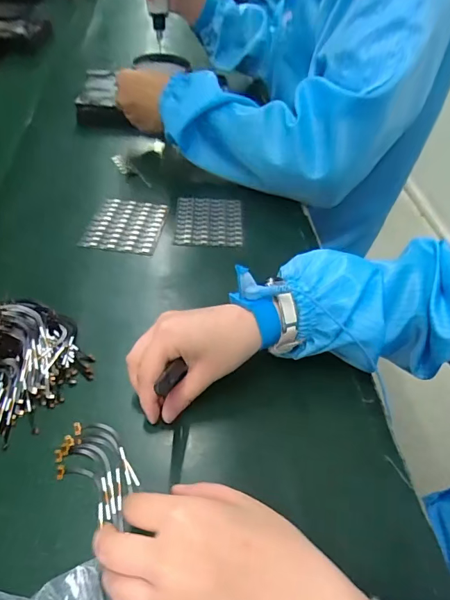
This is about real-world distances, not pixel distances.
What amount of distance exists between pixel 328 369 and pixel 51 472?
23.5 cm

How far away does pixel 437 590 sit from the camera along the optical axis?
0.733 ft

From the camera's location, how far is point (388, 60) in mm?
450

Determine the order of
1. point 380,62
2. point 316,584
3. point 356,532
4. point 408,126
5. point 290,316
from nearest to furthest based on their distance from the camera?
1. point 316,584
2. point 356,532
3. point 290,316
4. point 380,62
5. point 408,126

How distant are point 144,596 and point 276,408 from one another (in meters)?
0.18

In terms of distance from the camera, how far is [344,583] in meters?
0.17

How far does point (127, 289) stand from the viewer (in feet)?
1.41

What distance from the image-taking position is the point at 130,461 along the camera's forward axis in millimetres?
284

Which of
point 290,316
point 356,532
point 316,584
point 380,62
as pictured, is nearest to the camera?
point 316,584

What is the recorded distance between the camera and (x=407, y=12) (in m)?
0.44

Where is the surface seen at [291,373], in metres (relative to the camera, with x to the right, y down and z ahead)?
(0.057, 0.069, 0.344)

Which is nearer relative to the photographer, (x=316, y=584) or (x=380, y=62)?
(x=316, y=584)

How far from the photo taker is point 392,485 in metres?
0.28

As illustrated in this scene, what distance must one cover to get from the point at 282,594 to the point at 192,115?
0.50 metres

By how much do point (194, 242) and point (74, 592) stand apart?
37.4cm

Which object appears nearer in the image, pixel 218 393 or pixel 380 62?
pixel 218 393

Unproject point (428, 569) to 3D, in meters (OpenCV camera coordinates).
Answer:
(0.131, 0.176, 0.233)

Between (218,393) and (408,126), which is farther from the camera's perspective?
(408,126)

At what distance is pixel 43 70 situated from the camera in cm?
94.6

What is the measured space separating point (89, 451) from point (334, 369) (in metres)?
0.21

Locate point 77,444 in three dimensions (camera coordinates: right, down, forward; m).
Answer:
(-0.111, 0.113, 0.293)

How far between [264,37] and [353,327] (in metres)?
0.64

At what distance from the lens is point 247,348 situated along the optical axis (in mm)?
311
